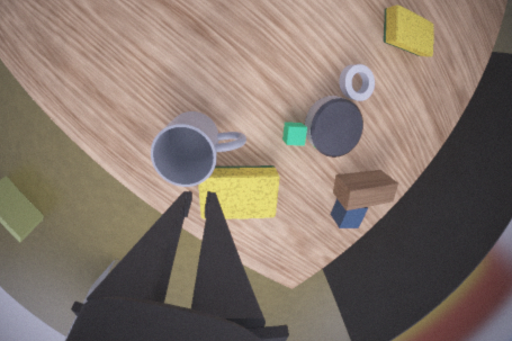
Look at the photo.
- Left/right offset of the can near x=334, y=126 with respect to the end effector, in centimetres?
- 16 cm to the right.
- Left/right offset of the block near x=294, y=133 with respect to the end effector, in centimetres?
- 11 cm to the right.
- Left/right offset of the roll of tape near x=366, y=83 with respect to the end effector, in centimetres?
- 23 cm to the right.
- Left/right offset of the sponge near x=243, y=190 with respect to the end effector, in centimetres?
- 4 cm to the right.
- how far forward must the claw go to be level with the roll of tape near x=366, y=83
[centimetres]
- Approximately 15 cm.
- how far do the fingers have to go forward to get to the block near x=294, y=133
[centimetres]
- Approximately 13 cm.
